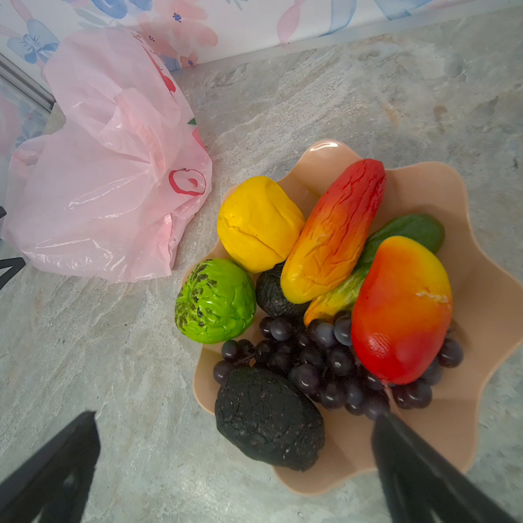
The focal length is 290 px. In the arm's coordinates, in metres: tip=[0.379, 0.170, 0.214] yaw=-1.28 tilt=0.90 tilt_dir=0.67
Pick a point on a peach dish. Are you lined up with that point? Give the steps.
Peach dish: at (491, 290)
Where the gripper would land if lowered straight down: (320, 402)
Offset right in the image ≈ 0.113 m
Offset up in the image ≈ 0.065 m
Image right, in the arm's axes = (cos(yaw), sin(yaw)) = (cos(-1.28), sin(-1.28)) = (0.287, -0.958)
Image up, in the arm's axes = (-sin(yaw), cos(yaw)) = (0.958, 0.287)
Move = offset right × image right + offset up × image up = 0.113 × (0.287, -0.958) + 0.065 × (0.958, 0.287) = (0.095, -0.090) m
New position = tip + move = (0.379, 0.170) + (0.095, -0.090) = (0.474, 0.080) m
Distance to move = √(0.095² + (-0.090)²) = 0.131 m
Lined up (within 0.02 m)? 0.131 ≥ 0.02, so no
